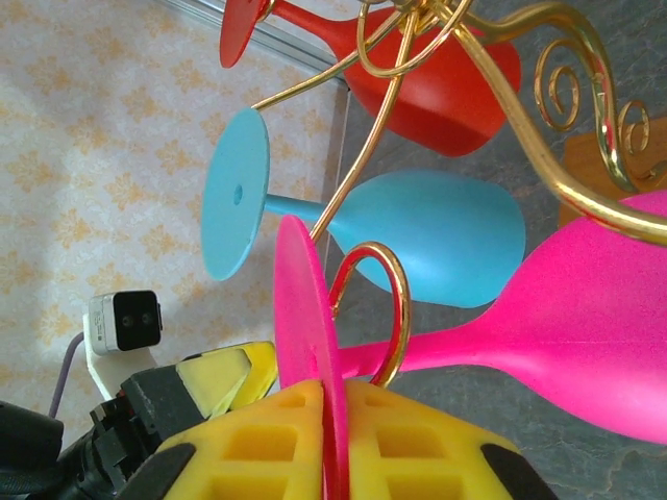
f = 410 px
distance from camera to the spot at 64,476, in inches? About 10.8 in from the camera.
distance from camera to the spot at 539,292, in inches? About 4.6 in from the camera.
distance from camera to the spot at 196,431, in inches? About 2.7 in from the camera.
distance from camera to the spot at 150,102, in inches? About 25.8 in from the camera.
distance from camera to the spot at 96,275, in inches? About 24.3 in from the camera.
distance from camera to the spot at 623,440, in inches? About 13.0 in from the camera.
